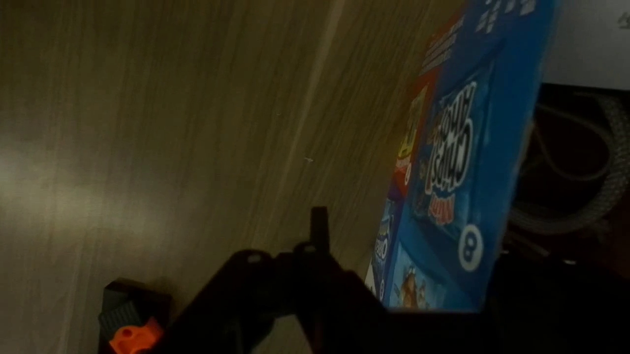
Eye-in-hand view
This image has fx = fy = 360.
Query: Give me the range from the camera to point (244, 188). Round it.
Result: ~34 centimetres
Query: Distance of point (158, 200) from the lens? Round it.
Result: ~35 centimetres
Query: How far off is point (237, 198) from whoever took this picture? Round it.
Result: ~34 centimetres
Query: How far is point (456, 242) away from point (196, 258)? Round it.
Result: ~29 centimetres
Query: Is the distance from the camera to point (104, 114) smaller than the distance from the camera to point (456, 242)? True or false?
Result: false
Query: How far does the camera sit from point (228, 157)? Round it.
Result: ~33 centimetres
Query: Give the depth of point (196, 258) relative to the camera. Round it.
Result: ~36 centimetres
